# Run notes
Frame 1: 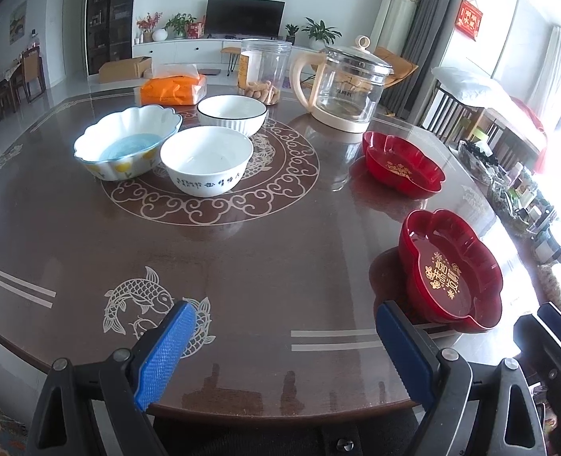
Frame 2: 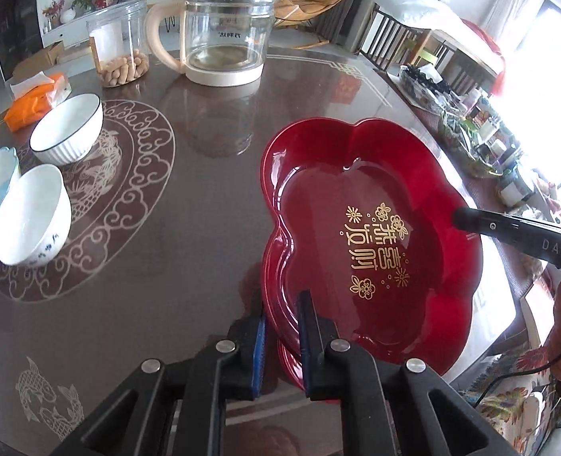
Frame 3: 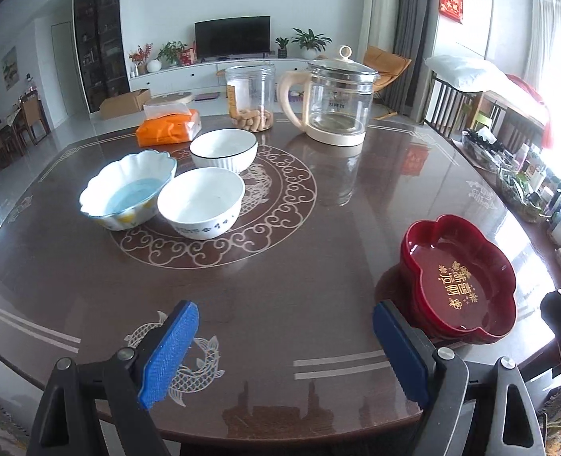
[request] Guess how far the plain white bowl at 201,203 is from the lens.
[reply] 12.9 inches
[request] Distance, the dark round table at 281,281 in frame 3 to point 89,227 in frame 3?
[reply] 13.3 inches
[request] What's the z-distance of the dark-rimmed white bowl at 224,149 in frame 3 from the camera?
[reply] 16.6 inches
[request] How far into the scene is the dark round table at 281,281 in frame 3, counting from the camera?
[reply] 10.8 inches
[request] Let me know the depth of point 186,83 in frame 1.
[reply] 17.7 inches
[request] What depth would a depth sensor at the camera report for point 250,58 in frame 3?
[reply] 91.9 inches
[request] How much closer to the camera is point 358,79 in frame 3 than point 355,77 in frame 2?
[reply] 2.6 inches
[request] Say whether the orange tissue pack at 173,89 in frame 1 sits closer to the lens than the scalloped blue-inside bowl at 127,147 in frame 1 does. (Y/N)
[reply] N
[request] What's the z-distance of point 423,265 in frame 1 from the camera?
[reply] 10.4 inches
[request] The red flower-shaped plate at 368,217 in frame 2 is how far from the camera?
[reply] 6.7 inches
